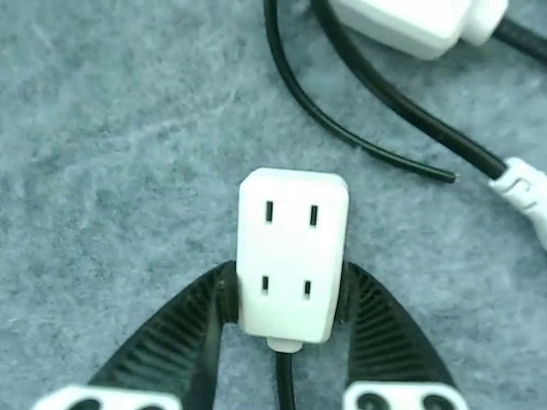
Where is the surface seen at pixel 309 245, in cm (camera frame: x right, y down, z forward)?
(0.7, 1.1, 10.6)

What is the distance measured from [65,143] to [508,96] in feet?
0.443

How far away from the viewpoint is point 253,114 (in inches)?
4.57

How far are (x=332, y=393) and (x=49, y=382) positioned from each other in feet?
0.358

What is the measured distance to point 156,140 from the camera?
0.122 m

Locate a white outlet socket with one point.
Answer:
(292, 260)

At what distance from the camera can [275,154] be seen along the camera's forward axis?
11.7 centimetres

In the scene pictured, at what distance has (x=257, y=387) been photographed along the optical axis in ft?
0.444

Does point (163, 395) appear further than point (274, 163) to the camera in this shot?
No

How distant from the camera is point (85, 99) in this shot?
12.4 cm

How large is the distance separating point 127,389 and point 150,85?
3.37 inches

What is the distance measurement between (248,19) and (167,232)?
7.1 centimetres

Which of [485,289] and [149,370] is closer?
[149,370]

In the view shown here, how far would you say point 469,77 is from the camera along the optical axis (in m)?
0.105

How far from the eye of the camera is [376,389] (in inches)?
2.98

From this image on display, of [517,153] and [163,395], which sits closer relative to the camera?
[163,395]

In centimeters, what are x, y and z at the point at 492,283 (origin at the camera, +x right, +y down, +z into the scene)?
(6.3, 2.3, 11.5)

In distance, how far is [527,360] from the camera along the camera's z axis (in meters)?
0.118
